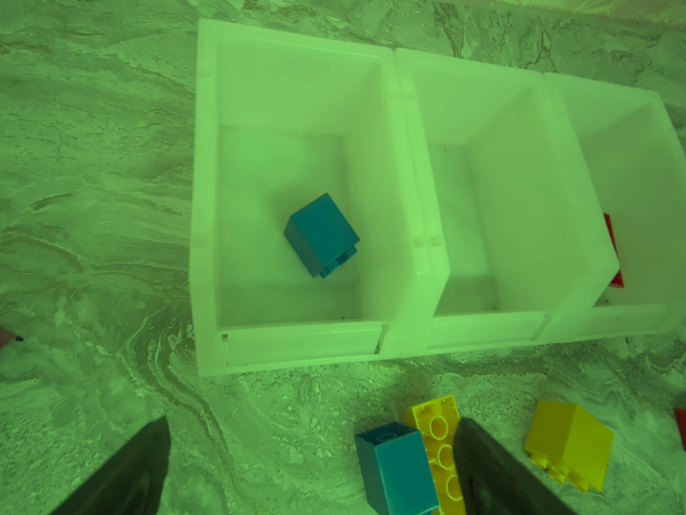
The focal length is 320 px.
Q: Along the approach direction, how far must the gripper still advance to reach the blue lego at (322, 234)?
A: Measured along the approach axis, the fingertips are short of the blue lego at (322, 234) by 0.130 m.
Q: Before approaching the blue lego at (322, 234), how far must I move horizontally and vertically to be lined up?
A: The horizontal and vertical correction to target the blue lego at (322, 234) is 0.007 m right and 0.003 m up.
